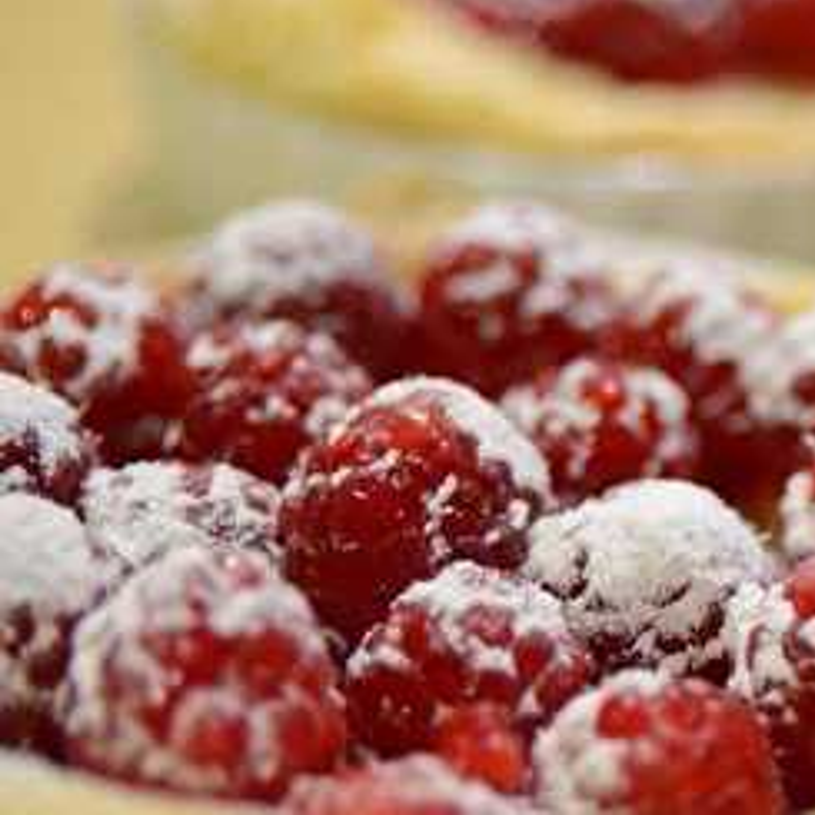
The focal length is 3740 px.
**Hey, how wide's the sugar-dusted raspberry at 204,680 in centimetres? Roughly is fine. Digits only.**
2

